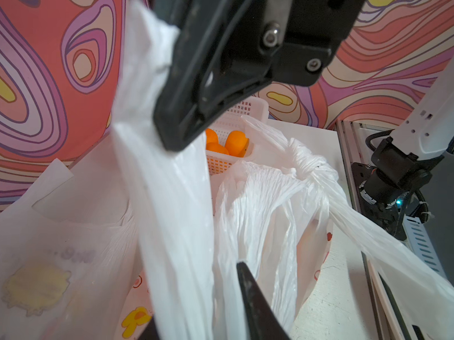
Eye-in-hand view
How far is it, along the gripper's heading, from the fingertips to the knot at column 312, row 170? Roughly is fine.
Approx. 13 centimetres.
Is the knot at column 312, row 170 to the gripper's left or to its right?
Right.
